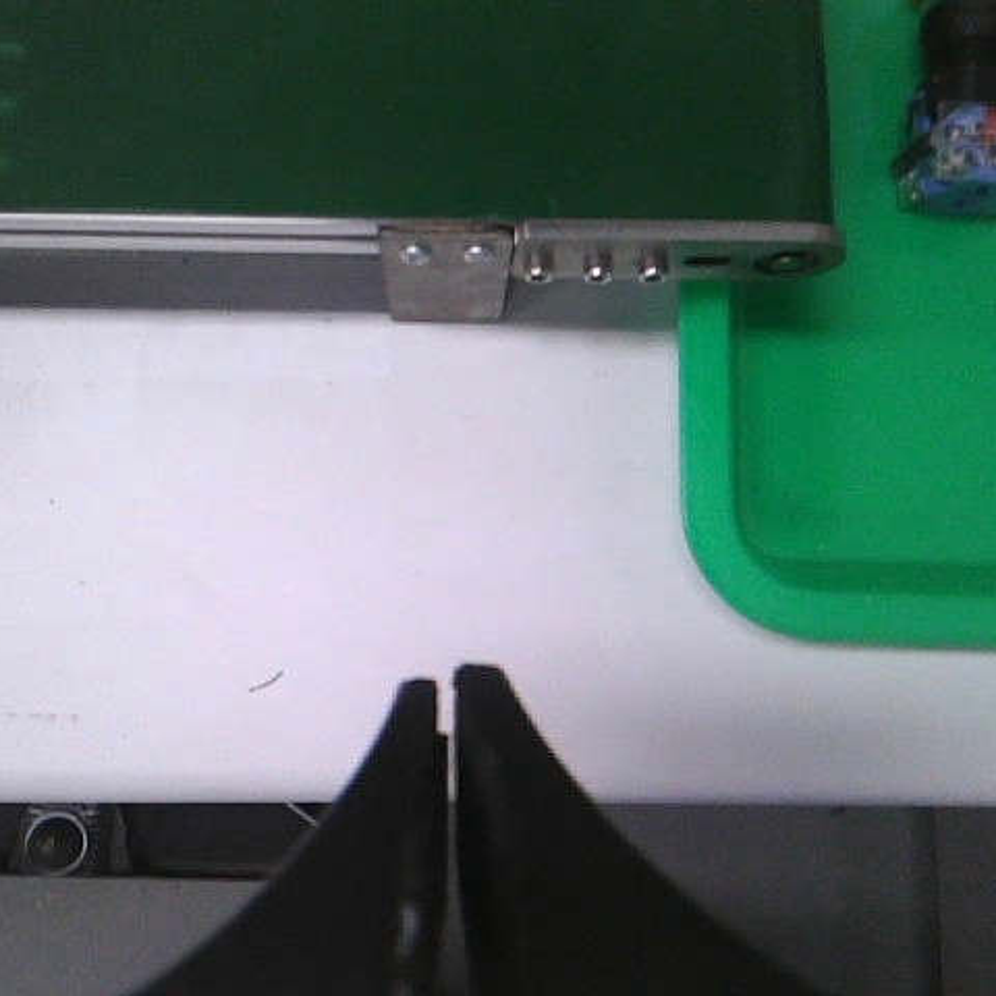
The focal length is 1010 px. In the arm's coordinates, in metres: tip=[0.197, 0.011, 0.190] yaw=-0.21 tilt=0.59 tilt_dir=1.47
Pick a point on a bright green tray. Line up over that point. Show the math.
Bright green tray: at (905, 478)
Spot straight below the gripper: (502, 728)
Gap right in the image ≈ 0.121 m
Gap up in the image ≈ 0.069 m
Image right, in the arm's axes = (cos(yaw), sin(yaw)) = (cos(-0.21), sin(-0.21)) = (0.978, -0.208)
Image up, in the arm's axes = (-sin(yaw), cos(yaw)) = (0.208, 0.978)
Move = gap right × image right + gap up × image up = 0.121 × (0.978, -0.208) + 0.069 × (0.208, 0.978) = (0.133, 0.042) m
New position = tip + move = (0.197, 0.011) + (0.133, 0.042) = (0.330, 0.053) m
Length of the move = √(0.133² + 0.042²) = 0.139 m
Lined up to begin with (within 0.02 m)? 0.139 ≥ 0.02, so no
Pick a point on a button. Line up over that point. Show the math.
Button: at (970, 129)
Spot straight below the gripper: (502, 728)
Gap right in the image ≈ 0.139 m
Gap up in the image ≈ 0.162 m
Image right, in the arm's axes = (cos(yaw), sin(yaw)) = (cos(-0.21), sin(-0.21)) = (0.978, -0.208)
Image up, in the arm's axes = (-sin(yaw), cos(yaw)) = (0.208, 0.978)
Move = gap right × image right + gap up × image up = 0.139 × (0.978, -0.208) + 0.162 × (0.208, 0.978) = (0.170, 0.130) m
New position = tip + move = (0.197, 0.011) + (0.170, 0.130) = (0.367, 0.141) m
Length of the move = √(0.170² + 0.130²) = 0.214 m
Lined up to begin with (within 0.02 m)? 0.214 ≥ 0.02, so no
